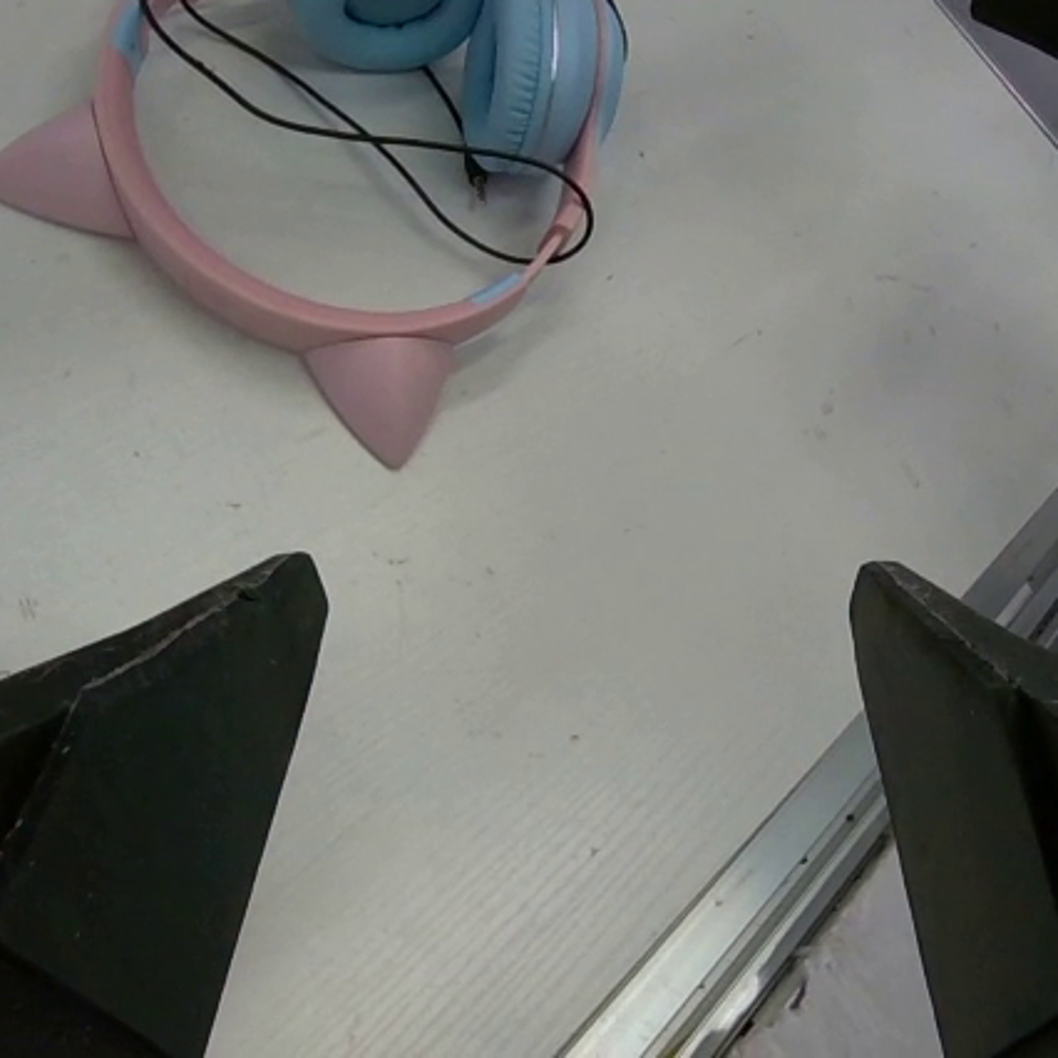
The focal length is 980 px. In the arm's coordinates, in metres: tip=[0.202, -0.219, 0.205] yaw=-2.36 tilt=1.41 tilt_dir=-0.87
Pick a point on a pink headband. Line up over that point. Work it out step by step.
Pink headband: at (75, 175)
Where the gripper would land: (330, 792)
Gap right in the picture ≈ -0.119 m
Gap up in the picture ≈ 0.188 m
Picture right, in the arm's axes = (cos(yaw), sin(yaw)) = (cos(-2.36), sin(-2.36)) = (-0.710, -0.704)
Picture up, in the arm's axes = (-sin(yaw), cos(yaw)) = (0.704, -0.710)
Move = gap right * picture right + gap up * picture up = -0.119 * (-0.710, -0.704) + 0.188 * (0.704, -0.710) = (0.217, -0.050) m
Goal = tip + move = (0.202, -0.219) + (0.217, -0.050) = (0.419, -0.269) m
Length of the move = sqrt(0.217^2 + (-0.050)^2) = 0.223 m
Lined up before moving (within 0.02 m)? 0.223 >= 0.02, so no
